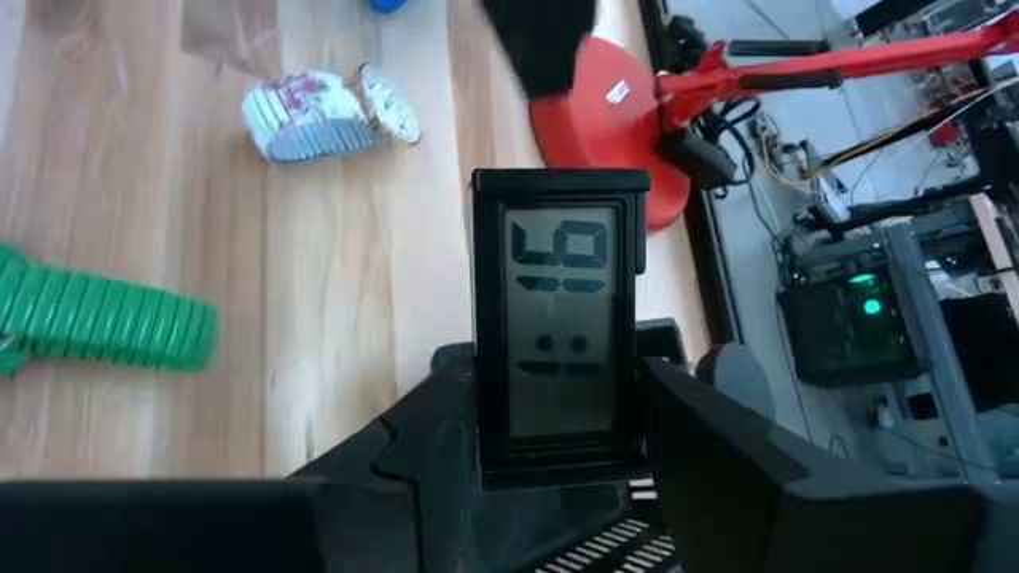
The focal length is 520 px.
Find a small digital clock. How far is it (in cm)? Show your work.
Position in the image: (556, 346)
Endpoints: (561, 169), (561, 483)
Span in the image = 483 − 169 = 314 px
Physical span ≈ 6.0 cm
Depth = focal length × physical span ÷ span in the image = 520 × 6.0 ÷ 314 = 9.9 cm
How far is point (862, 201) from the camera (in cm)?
346.9
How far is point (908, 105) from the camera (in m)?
3.879
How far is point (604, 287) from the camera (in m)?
0.100
